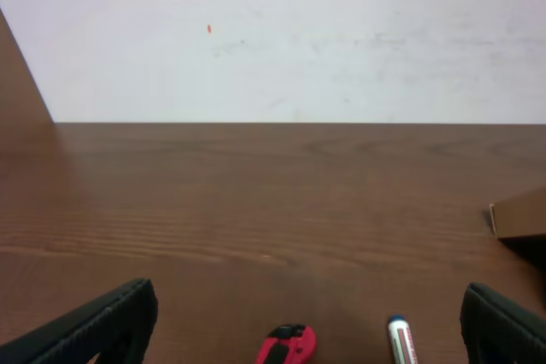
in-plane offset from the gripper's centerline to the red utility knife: 1.2 cm to the left, 14.3 cm down
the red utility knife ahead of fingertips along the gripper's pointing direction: 9.2 cm
